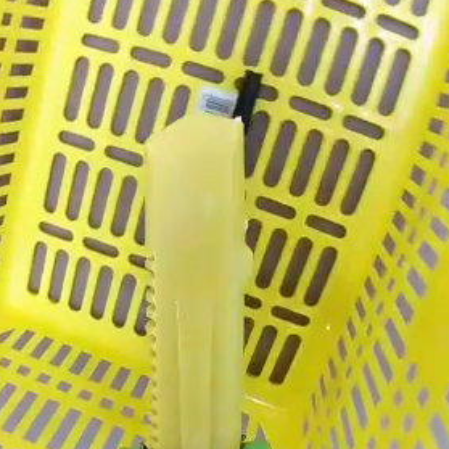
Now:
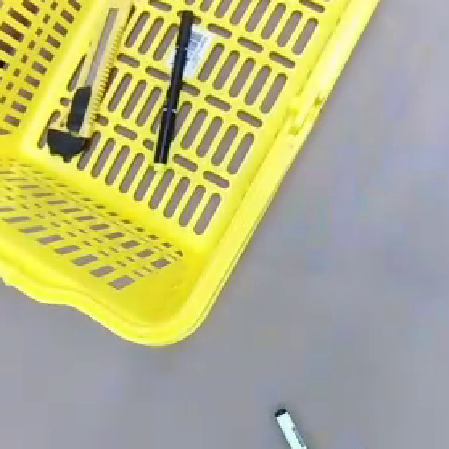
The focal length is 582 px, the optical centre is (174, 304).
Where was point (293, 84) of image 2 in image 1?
[390, 162]
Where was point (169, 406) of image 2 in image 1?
out of view
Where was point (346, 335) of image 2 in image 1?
out of view
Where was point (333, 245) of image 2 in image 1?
out of view
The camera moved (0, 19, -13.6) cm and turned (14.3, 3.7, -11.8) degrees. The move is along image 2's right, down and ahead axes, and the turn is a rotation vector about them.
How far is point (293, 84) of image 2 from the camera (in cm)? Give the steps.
Same point in image 1: (390, 162)
Lens distortion: too large to triangulate
Estimated depth ≈ 41.8 cm
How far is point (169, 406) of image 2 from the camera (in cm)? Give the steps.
Same point in image 1: out of view, so can't triangulate
Estimated depth ≈ 47.1 cm
